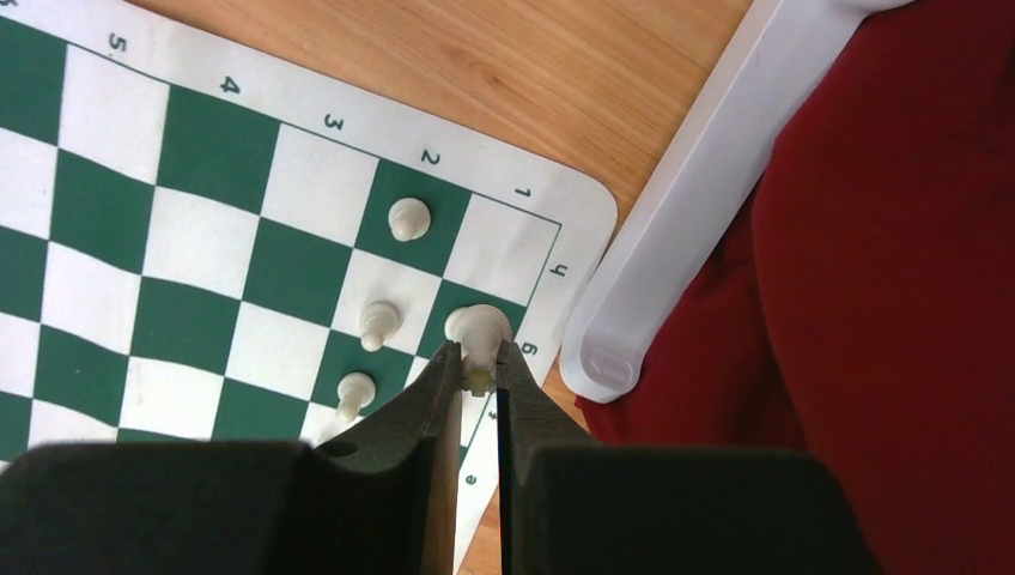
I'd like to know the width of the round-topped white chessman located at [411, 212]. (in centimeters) About 1.6 cm, judging by the image.
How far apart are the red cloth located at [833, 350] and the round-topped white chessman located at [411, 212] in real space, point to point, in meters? ~0.143 m
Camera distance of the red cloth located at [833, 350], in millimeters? Around 130 mm.
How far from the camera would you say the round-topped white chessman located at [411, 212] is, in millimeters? Approximately 195 mm.
